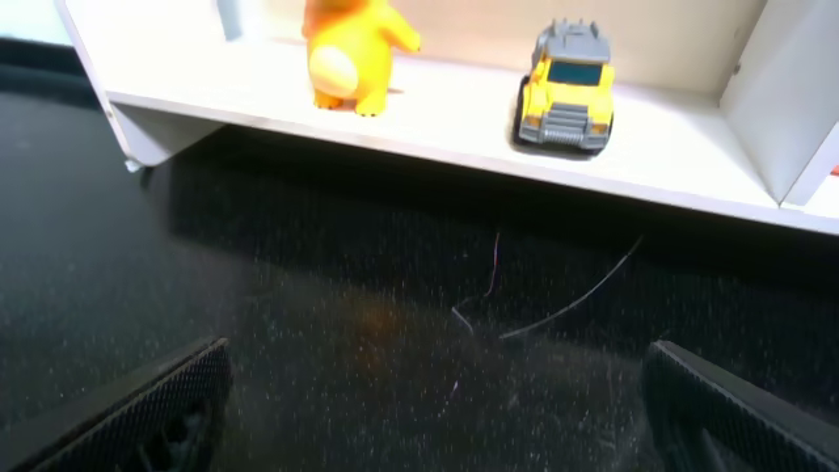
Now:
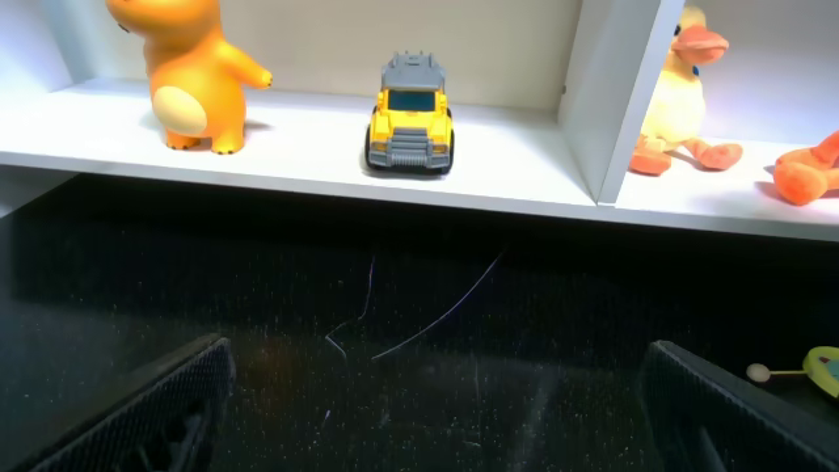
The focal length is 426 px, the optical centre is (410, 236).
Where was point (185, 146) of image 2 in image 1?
[330, 105]
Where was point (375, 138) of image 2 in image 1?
[530, 111]
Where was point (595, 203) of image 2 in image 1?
[778, 205]
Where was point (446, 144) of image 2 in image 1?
[606, 124]
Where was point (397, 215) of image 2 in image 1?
[522, 193]
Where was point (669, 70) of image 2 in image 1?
out of view
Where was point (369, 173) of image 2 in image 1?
[514, 148]
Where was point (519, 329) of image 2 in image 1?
[657, 331]
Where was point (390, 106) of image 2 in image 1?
[549, 78]
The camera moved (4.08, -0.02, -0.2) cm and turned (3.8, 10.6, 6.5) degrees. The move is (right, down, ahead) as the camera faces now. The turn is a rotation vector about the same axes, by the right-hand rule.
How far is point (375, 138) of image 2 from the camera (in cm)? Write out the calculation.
Same point in image 1: (530, 111)
Lens distortion: small
Corrected for the turn = (530, 111) rotated by (-3.8, -10.6, -6.5) degrees = (435, 137)
Parallax in x = 435 − 375 = 60 px
Pixels from centre = 435 − 410 = 25 px
Depth = (focal length × move right − pixels from centre × move ahead) ÷ parallax = (426 × 4.08 − 25 × (-0.2)) ÷ 60 = (1738.08 − (-5)) ÷ 60 = 1743.08 ÷ 60 = 29.1 cm
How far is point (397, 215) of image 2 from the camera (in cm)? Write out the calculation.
Same point in image 1: (522, 193)
Lens distortion: small
Corrected for the turn = (522, 193) rotated by (-3.8, -10.6, -6.5) degrees = (437, 215)
Parallax in x = 437 − 397 = 40 px
Pixels from centre = 437 − 410 = 27 px
Depth = (focal length × move right − pixels from centre × move ahead) ÷ parallax = (426 × 4.08 − 27 × (-0.2)) ÷ 40 = (1738.08 − (-5.4)) ÷ 40 = 1743.48 ÷ 40 = 43.6 cm
